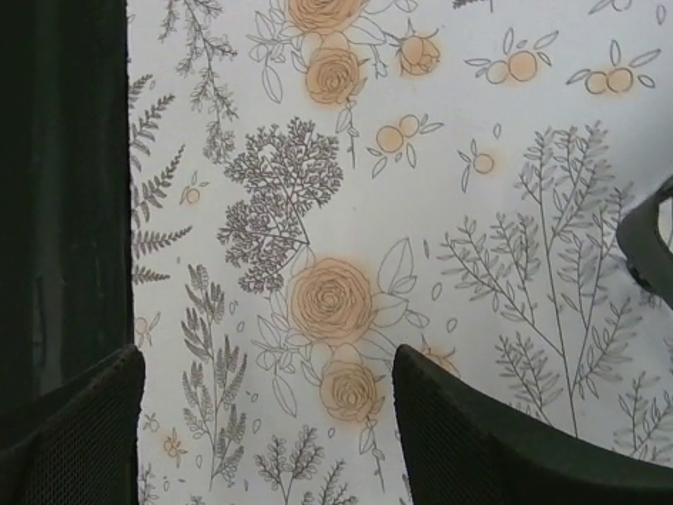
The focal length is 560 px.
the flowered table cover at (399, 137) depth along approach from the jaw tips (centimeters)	13.0
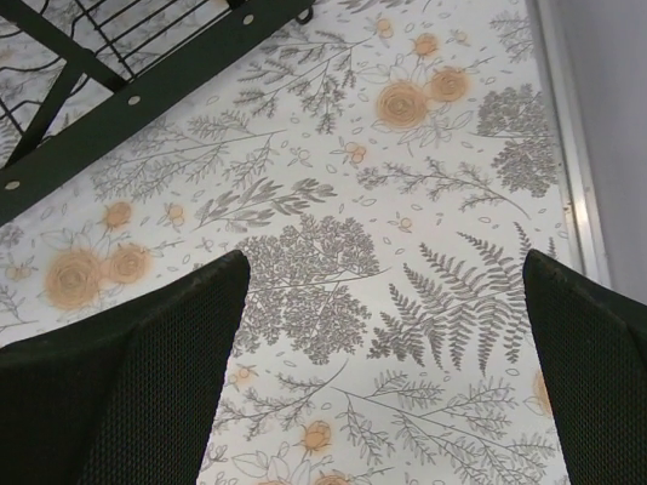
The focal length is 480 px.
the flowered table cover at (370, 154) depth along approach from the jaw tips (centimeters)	18.0
